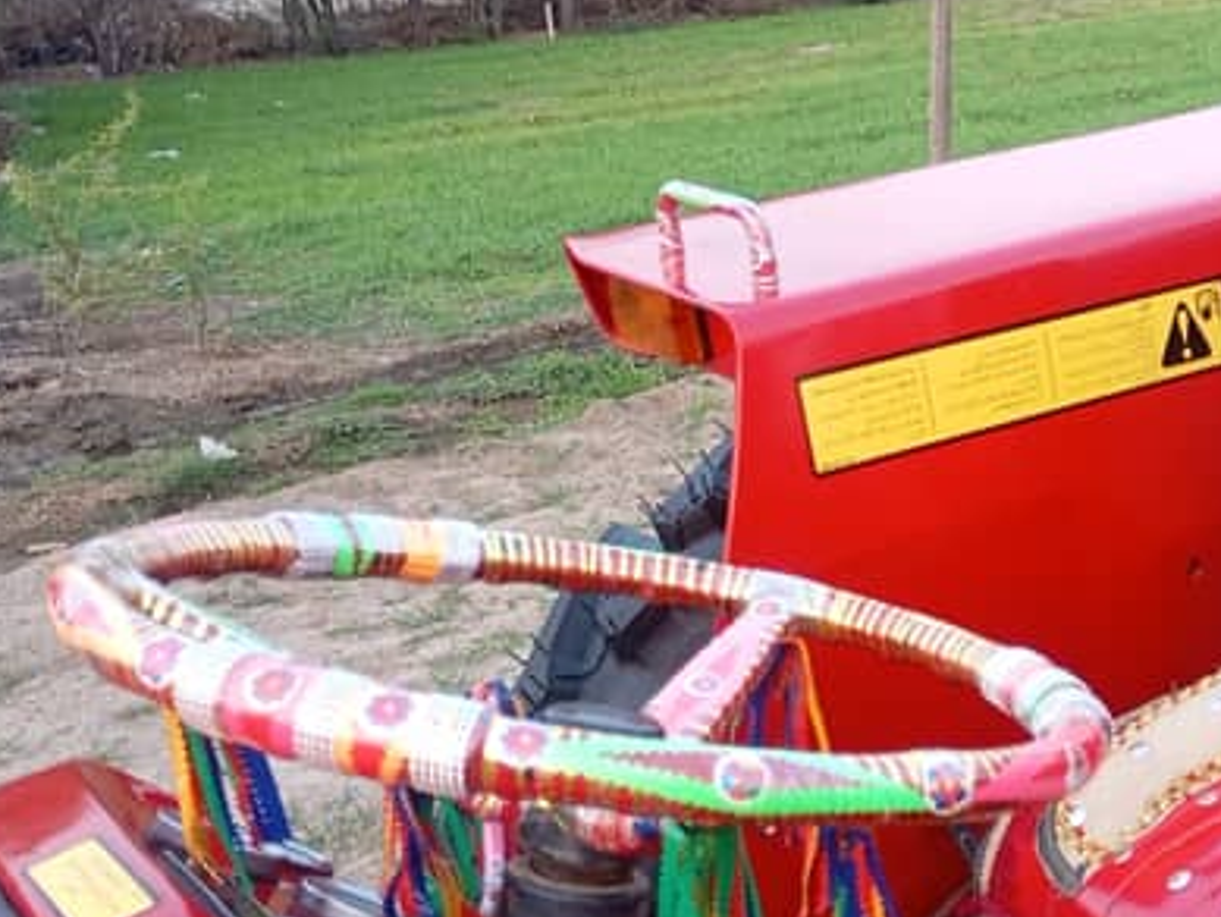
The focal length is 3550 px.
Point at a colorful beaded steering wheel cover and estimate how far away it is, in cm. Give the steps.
Position in the image: (528, 748)
Edges: (48, 598), (1103, 748)
Span in pixels = √((1103 − 48)² + (748 − 598)²) = 1066 px
Physical span ≈ 41.4 cm
Depth = focal length × physical span / span in pixels = 3550 × 41.4 / 1066 = 137.9 cm
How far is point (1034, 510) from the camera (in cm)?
215.9
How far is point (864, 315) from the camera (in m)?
2.066
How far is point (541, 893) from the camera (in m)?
1.527
